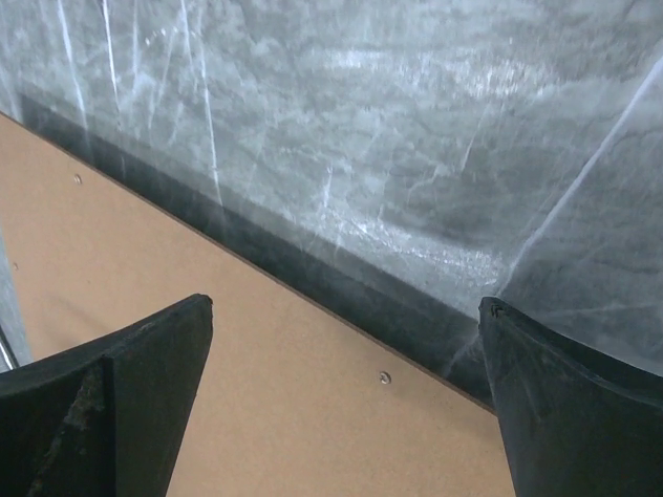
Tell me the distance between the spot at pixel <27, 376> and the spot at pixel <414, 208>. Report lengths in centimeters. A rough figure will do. It's about 12 centimeters.
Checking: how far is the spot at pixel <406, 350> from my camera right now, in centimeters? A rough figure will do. The camera is 18 centimeters from the spot at pixel <406, 350>.
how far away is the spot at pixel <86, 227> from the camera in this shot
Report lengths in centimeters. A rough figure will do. It's about 26 centimeters away.
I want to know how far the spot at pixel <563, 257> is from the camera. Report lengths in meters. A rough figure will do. Looks like 0.13 meters.
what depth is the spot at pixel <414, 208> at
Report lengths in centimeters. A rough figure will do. Looks like 16 centimeters.
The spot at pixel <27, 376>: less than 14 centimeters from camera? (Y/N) Y
